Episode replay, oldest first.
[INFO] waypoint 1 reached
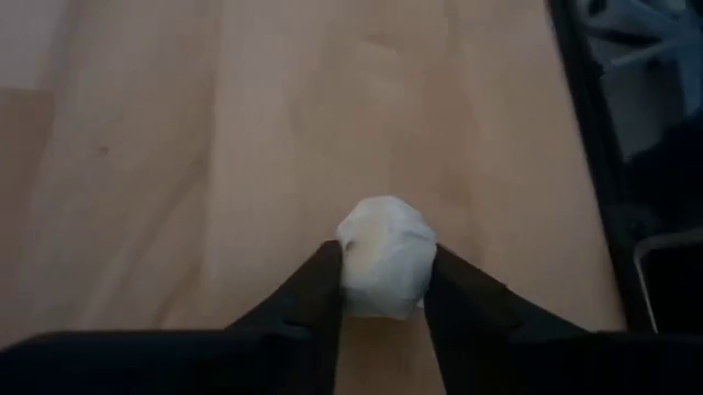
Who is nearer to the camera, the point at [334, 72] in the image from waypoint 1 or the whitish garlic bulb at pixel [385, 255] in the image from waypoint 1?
whitish garlic bulb at pixel [385, 255] in the image from waypoint 1
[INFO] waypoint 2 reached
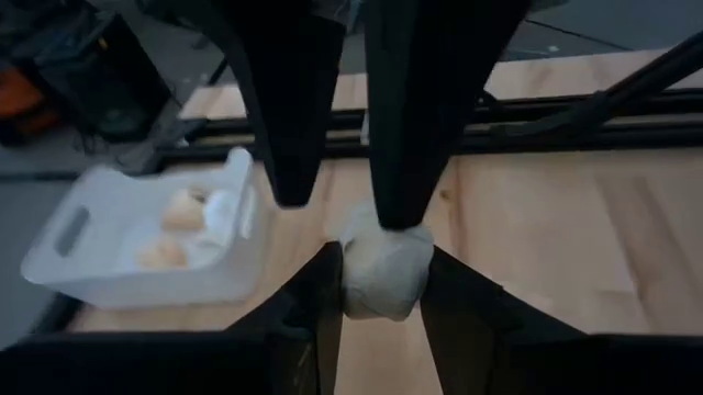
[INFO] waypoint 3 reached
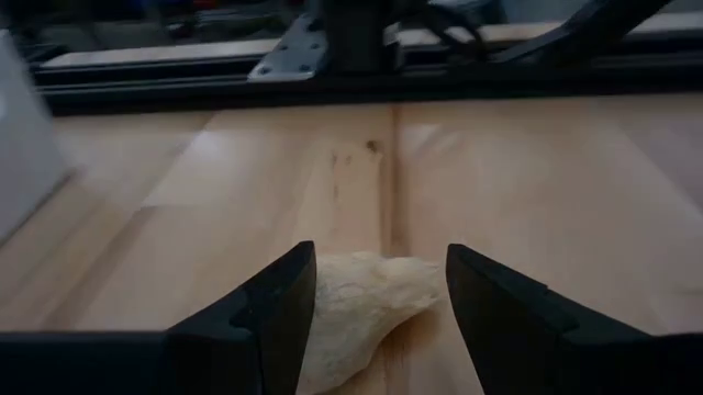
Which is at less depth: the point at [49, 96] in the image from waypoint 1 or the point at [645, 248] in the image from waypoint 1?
point at [49, 96] in the image from waypoint 1
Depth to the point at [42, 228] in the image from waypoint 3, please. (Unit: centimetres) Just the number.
17.7
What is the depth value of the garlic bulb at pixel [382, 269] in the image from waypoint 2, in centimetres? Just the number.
8.7
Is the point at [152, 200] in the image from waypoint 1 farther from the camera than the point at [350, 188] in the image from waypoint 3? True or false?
False
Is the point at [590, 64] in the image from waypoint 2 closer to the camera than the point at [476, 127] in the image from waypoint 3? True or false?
False
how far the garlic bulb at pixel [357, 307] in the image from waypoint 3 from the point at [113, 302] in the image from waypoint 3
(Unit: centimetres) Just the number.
10.0
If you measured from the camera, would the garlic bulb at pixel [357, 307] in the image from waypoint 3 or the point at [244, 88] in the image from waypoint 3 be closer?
garlic bulb at pixel [357, 307] in the image from waypoint 3
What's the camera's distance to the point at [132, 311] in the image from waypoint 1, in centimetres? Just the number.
9.5
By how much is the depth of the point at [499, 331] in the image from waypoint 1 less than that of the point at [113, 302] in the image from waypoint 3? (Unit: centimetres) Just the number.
7.8
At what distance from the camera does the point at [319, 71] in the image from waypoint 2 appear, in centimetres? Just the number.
12.7
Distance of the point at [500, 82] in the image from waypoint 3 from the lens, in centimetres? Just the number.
24.4
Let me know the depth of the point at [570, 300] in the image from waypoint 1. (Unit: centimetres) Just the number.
12.6
